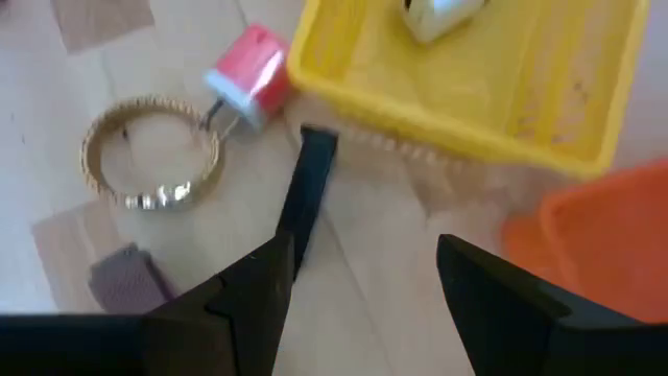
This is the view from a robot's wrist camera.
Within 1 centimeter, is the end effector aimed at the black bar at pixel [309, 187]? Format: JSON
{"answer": false}

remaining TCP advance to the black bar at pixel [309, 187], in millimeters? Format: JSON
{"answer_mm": 34}

